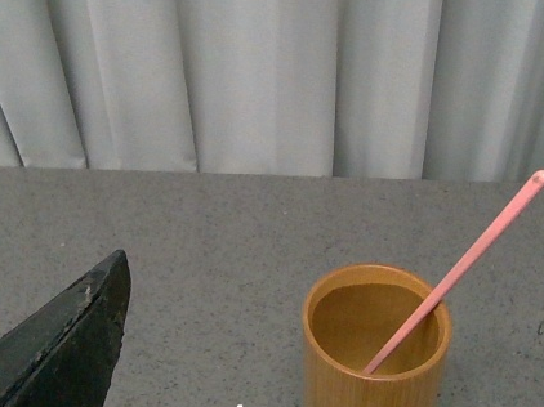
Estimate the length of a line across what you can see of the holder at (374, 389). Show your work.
True size ≈ 7.5 cm
Edges: (304, 358), (445, 358)
Size in pixels = 445 - 304 = 141 px
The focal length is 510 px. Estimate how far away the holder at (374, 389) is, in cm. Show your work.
Depth = focal length · true size / size in pixels = 510 · 7.5 / 141 = 27.1 cm
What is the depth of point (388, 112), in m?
0.609
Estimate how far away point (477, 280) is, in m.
0.487
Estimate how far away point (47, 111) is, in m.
0.604
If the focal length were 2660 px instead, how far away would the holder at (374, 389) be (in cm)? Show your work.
Depth = focal length · true size / size in pixels = 2660 · 7.5 / 141 = 141.5 cm
